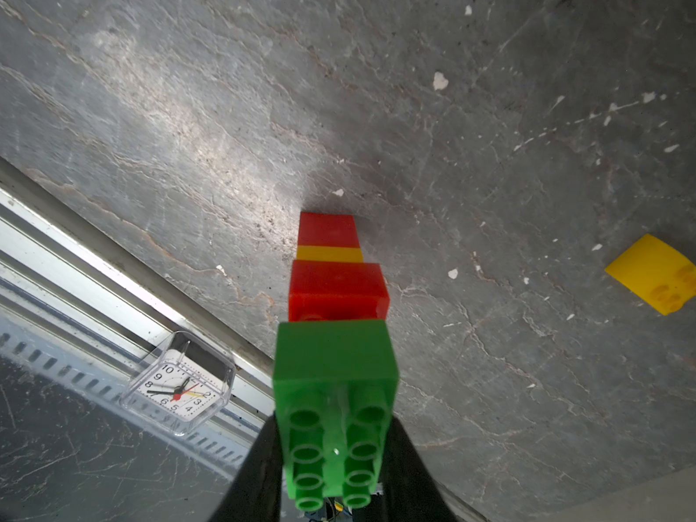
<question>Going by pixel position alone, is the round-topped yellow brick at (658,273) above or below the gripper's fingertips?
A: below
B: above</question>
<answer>B</answer>
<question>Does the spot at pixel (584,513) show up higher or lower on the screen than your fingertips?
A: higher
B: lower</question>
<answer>B</answer>
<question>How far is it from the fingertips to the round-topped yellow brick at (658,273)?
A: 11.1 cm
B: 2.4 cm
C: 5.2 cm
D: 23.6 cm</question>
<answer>D</answer>
